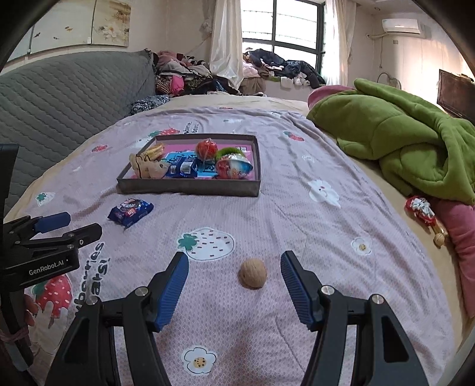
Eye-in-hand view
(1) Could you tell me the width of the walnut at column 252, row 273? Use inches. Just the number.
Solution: 1.3
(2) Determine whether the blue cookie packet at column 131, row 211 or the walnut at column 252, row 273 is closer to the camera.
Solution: walnut
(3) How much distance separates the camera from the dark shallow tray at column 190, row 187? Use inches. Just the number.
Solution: 13.1
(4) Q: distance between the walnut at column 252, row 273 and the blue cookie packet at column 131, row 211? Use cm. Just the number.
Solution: 21.2
